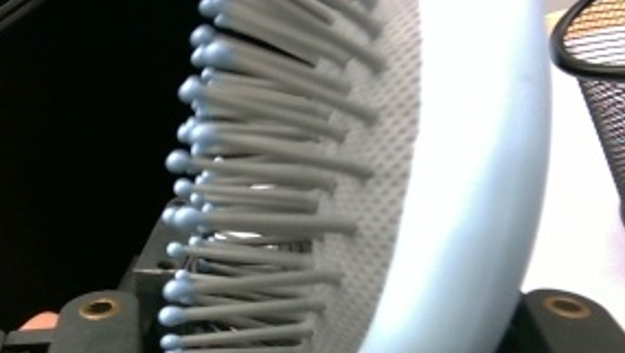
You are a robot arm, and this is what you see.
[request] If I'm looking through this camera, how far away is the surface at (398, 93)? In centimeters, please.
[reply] Around 6.2 cm.
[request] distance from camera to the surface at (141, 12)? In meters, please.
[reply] Around 1.232 m.
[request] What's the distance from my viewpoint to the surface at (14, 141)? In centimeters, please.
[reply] Around 105.4 cm.
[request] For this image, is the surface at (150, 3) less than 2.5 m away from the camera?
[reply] Yes.
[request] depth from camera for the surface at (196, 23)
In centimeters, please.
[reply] Around 133.4 cm.
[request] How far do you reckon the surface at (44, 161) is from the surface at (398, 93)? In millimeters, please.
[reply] Around 1239 mm.
